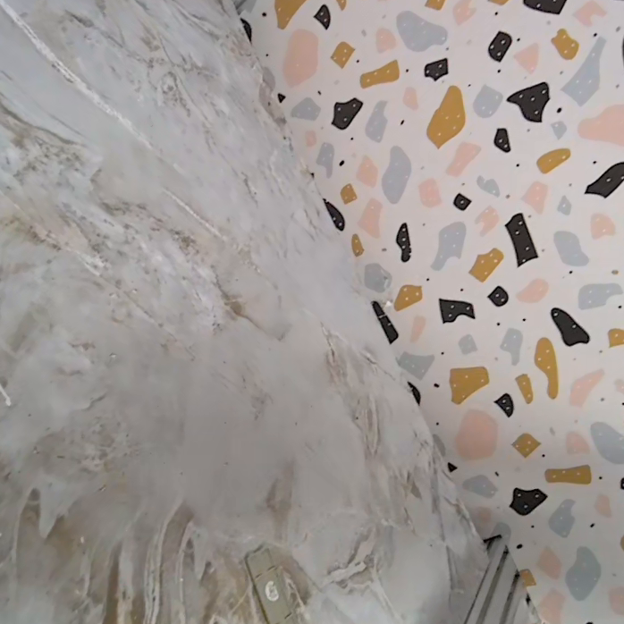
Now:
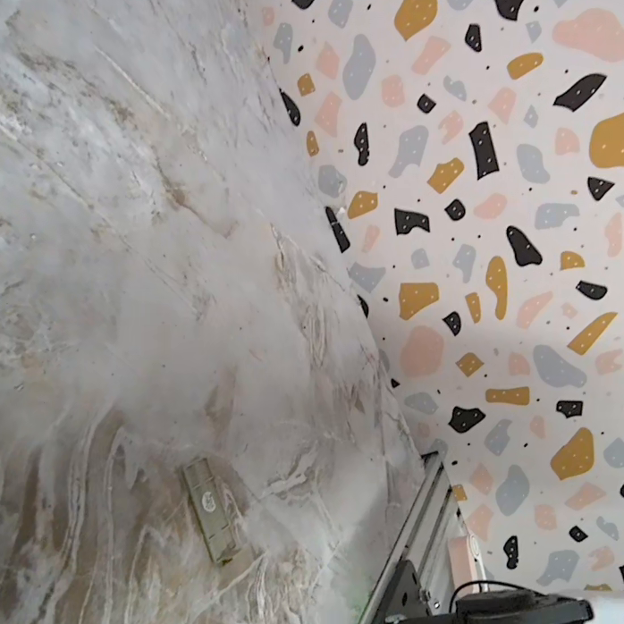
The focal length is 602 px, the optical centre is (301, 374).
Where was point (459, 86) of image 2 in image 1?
[492, 183]
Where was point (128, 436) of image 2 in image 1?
[196, 530]
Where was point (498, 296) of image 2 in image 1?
[548, 376]
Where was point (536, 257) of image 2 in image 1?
[583, 336]
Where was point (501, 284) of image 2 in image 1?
[551, 364]
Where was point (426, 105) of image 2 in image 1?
[462, 202]
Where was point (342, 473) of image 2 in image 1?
[402, 560]
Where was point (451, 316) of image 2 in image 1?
[502, 398]
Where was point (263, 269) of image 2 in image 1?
[315, 366]
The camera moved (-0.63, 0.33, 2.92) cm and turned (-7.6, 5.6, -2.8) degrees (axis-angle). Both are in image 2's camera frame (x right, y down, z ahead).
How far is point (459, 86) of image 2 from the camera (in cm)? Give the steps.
Match in image 1: (492, 183)
Lens distortion: small, but non-square pixels can throw off triangulation
Estimated depth ≈ 65.1 cm
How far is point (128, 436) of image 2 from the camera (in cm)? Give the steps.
Match in image 1: (196, 530)
Lens distortion: small, but non-square pixels can throw off triangulation
Estimated depth ≈ 31.7 cm
